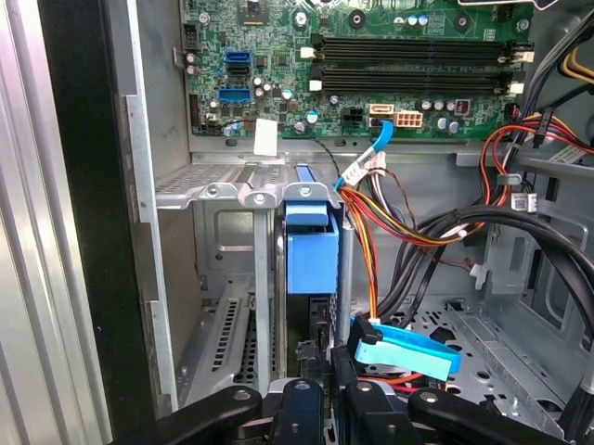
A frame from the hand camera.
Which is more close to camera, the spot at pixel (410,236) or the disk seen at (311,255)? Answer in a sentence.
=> From the camera's viewpoint, the closer of the spot at pixel (410,236) and the disk seen at (311,255) is the disk seen at (311,255).
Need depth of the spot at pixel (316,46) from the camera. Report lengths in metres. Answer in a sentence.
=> The camera sees the spot at pixel (316,46) at a depth of 0.251 metres.
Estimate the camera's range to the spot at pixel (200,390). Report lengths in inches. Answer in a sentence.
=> The spot at pixel (200,390) appears at a camera distance of 8.1 inches.
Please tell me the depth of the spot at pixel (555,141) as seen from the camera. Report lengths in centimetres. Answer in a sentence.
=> In camera coordinates, the spot at pixel (555,141) has a depth of 25.5 centimetres.
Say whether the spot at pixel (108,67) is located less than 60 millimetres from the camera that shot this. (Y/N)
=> N.
